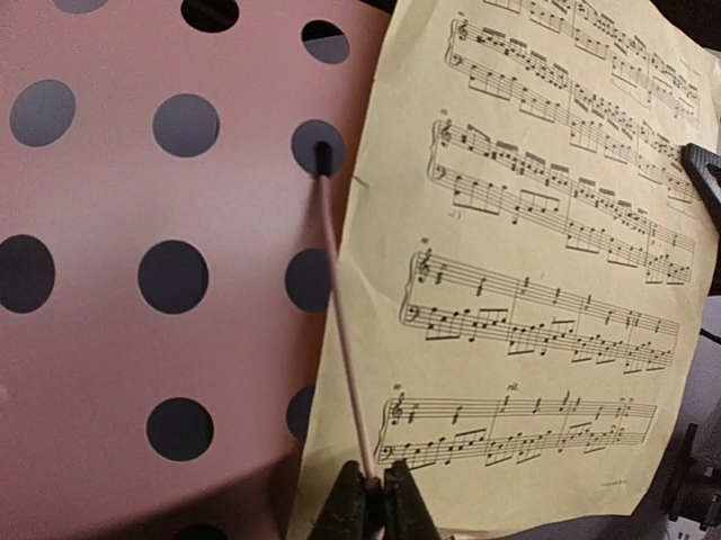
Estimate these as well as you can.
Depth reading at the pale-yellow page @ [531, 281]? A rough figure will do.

13 centimetres.

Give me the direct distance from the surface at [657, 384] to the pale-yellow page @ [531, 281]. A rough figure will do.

11 centimetres.

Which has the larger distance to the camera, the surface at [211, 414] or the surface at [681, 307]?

The surface at [681, 307].

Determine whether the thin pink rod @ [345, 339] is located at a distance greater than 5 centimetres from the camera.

Yes.

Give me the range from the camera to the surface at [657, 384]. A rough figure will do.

16 centimetres.

